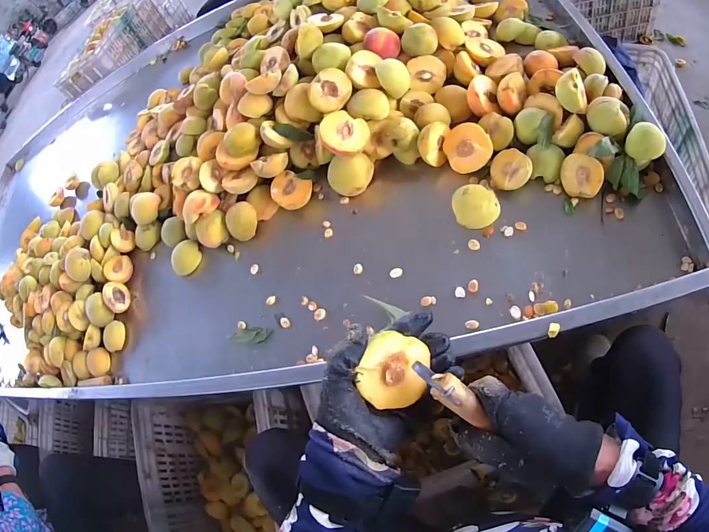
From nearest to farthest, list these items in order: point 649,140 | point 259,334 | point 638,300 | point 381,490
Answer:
point 381,490
point 638,300
point 649,140
point 259,334

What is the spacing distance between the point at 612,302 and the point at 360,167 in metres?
0.39

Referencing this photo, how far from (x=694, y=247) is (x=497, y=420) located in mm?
369

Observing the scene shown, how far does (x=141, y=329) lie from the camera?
67.1cm

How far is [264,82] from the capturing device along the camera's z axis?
0.58 m

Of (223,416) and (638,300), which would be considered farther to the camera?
(223,416)

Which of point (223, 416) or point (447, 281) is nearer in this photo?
point (447, 281)

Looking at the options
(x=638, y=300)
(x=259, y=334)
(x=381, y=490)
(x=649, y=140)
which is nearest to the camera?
(x=381, y=490)

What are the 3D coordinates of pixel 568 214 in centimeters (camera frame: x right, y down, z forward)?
(28.3, -6.9, 48.3)

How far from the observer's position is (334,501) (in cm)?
29.4

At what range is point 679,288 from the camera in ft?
1.15

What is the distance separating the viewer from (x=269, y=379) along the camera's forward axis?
0.47 metres

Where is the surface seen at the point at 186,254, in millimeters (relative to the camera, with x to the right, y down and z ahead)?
(-295, -17, 663)

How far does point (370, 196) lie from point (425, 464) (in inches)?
19.74

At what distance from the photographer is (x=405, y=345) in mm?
340

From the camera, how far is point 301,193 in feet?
1.98

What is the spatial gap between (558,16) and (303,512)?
91.8 centimetres

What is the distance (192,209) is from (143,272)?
20.1 cm

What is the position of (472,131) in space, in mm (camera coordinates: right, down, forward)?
(162, -189, 527)

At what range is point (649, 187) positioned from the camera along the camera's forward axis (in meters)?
0.45

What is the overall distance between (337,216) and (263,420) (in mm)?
371

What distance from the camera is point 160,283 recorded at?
0.68 m

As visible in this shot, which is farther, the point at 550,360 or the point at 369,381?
the point at 550,360
